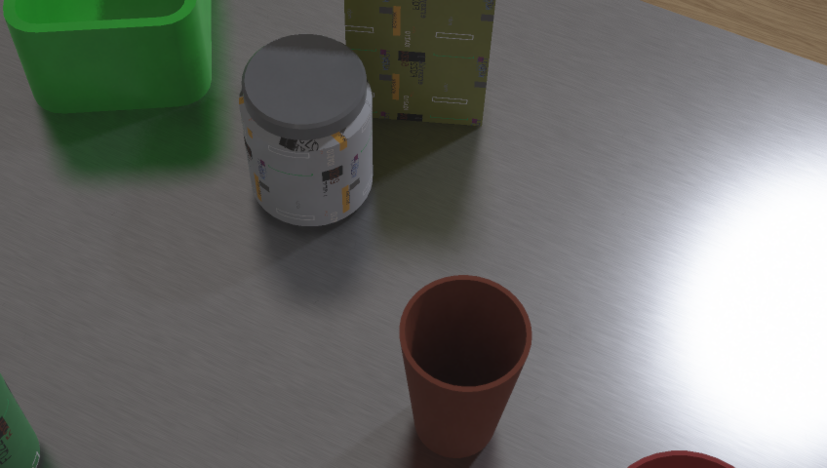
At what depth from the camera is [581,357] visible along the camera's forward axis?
76.9 cm

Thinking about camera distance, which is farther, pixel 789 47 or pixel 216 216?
pixel 789 47

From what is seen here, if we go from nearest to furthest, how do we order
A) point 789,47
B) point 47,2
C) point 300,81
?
point 300,81 < point 47,2 < point 789,47

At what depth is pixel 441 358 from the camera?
72.5cm

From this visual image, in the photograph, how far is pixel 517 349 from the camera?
67.1 centimetres

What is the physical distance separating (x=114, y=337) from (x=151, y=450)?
8.4cm

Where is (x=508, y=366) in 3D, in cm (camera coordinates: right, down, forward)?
(5.5, 7.6, 69.3)

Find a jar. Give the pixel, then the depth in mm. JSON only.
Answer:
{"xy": [307, 129], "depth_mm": 731}

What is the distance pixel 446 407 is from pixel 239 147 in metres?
0.29

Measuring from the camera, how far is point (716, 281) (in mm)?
803

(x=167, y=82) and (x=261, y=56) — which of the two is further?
(x=167, y=82)

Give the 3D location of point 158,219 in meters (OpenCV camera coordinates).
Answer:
(-0.173, -0.010, 0.820)

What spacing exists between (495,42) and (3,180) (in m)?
0.37

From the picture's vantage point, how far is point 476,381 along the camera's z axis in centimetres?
74.2

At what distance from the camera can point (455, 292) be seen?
676 millimetres

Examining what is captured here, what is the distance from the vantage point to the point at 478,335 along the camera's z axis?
70.6 centimetres

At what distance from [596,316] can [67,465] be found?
343 millimetres

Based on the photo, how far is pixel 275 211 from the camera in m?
0.81
